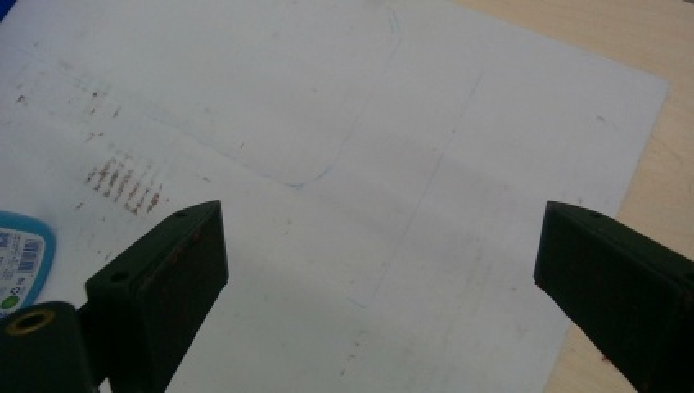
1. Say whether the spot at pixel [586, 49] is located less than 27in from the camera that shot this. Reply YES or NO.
YES.
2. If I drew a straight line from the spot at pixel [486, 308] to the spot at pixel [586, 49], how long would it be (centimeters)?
21.6cm.
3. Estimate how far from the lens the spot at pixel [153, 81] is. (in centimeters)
31.7cm.
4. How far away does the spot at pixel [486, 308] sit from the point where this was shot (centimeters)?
24.0cm.
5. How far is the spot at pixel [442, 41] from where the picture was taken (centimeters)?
29.3cm.
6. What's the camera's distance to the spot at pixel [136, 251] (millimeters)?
74mm.
